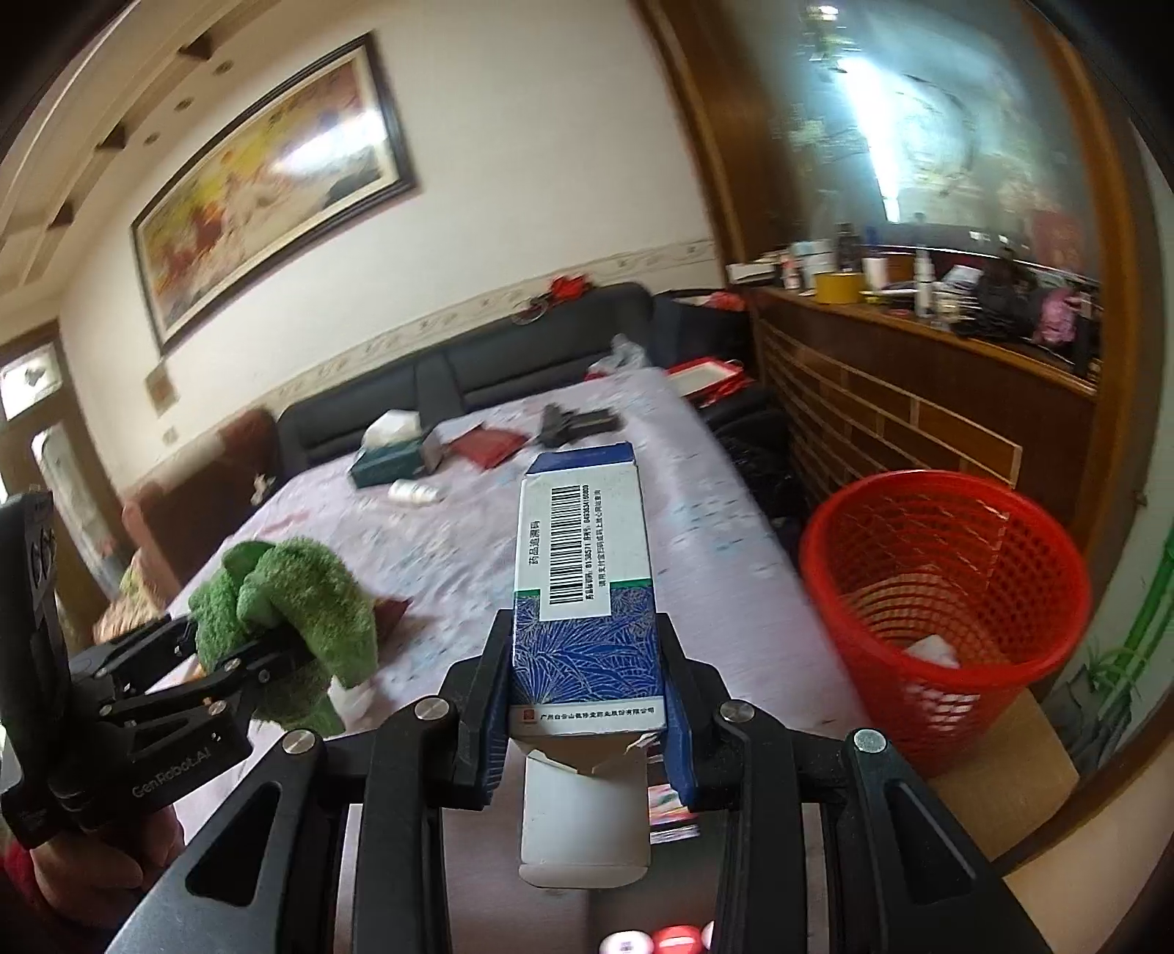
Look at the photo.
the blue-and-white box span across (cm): 3.3
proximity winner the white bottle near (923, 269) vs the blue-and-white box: blue-and-white box
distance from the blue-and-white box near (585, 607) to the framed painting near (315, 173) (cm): 234.4
